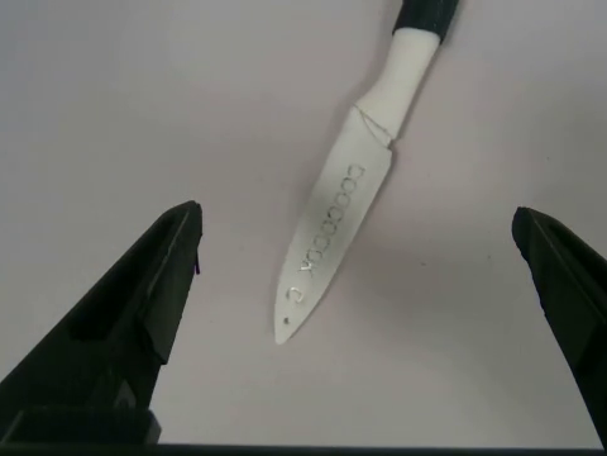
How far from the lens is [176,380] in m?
0.20

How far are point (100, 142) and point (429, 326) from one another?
18.2 centimetres

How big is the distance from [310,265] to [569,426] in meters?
0.14

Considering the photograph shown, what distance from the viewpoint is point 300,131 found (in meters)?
0.20

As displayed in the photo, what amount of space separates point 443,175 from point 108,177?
16.2cm

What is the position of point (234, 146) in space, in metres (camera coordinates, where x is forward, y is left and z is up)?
(0.200, 0.032, 0.039)

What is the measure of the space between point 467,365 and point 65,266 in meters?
0.20

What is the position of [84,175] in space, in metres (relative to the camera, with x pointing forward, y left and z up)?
(0.209, 0.107, 0.026)

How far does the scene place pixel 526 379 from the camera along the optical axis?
7.23 inches

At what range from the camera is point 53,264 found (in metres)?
0.21

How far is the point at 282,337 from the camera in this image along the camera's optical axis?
196mm

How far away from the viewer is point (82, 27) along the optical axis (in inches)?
8.28

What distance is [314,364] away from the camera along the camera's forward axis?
7.70 inches

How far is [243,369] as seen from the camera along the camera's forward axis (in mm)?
199

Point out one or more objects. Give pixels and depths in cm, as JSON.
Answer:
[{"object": "black-banded handle", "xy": [405, 74], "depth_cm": 18.6}]
